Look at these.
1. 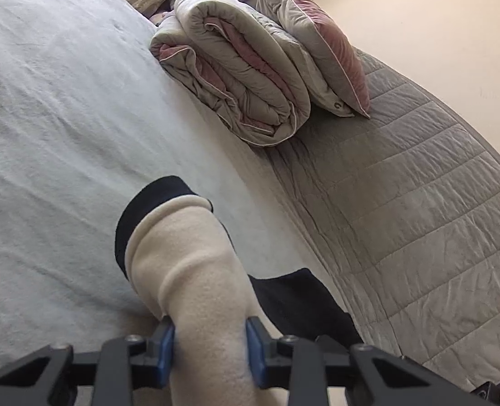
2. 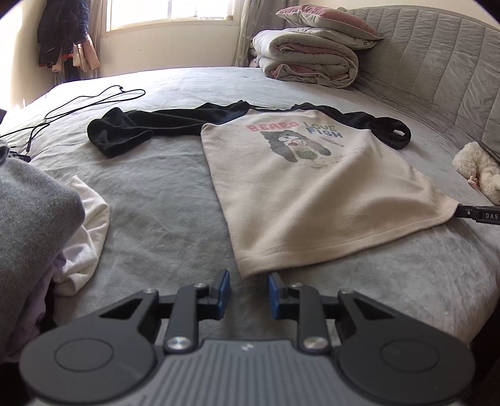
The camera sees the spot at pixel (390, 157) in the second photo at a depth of 363 mm.
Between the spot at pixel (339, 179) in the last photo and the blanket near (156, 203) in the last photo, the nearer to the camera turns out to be the blanket near (156, 203) in the last photo.
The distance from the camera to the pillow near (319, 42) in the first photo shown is 873 mm.
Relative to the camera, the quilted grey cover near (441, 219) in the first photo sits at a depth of 794 mm.
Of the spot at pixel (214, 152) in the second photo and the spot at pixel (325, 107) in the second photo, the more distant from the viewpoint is the spot at pixel (325, 107) in the second photo.
